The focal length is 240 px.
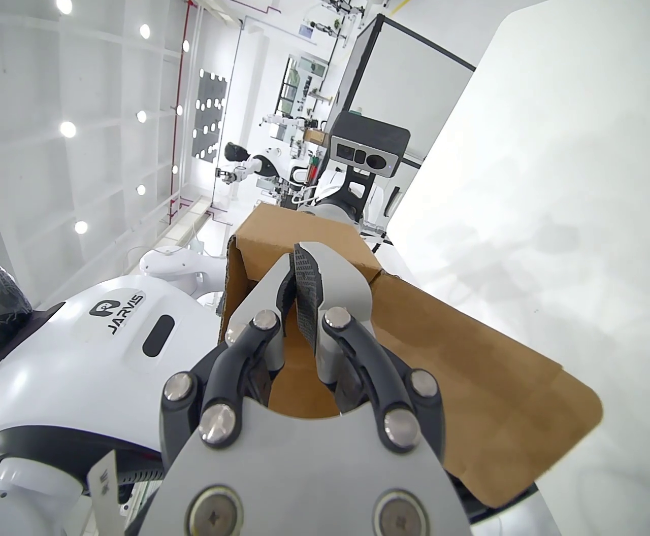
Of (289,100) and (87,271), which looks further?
(289,100)

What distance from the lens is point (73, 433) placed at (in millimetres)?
234

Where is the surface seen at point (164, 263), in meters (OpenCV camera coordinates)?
(-0.321, 0.009, 0.520)

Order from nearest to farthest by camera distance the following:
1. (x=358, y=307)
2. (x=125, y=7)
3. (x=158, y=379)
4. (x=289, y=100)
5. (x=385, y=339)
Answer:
(x=358, y=307), (x=385, y=339), (x=158, y=379), (x=125, y=7), (x=289, y=100)

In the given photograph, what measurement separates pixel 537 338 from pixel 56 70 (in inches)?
208.74

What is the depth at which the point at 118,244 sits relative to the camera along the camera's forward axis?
4843 millimetres

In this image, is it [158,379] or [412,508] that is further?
[158,379]

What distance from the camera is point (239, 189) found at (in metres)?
6.062

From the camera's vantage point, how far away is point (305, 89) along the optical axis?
596.2cm

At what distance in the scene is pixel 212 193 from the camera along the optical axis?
251.81 inches

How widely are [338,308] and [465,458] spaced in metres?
0.102

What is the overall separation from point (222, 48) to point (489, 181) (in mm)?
7699

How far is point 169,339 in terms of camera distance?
1.122ft

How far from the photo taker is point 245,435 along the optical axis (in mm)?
56

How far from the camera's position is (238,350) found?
0.255 ft

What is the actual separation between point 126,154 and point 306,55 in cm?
465.1

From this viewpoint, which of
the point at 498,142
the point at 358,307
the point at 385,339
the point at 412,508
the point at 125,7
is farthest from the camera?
the point at 125,7

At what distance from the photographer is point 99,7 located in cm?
319.1

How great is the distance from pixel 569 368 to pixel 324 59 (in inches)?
289.99

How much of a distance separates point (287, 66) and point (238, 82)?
50.57 inches

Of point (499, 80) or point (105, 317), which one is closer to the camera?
point (105, 317)

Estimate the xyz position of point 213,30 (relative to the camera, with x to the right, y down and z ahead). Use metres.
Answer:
(-2.424, -5.497, 5.562)

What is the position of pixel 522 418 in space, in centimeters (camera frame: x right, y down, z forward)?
(8.5, 6.5, 9.2)
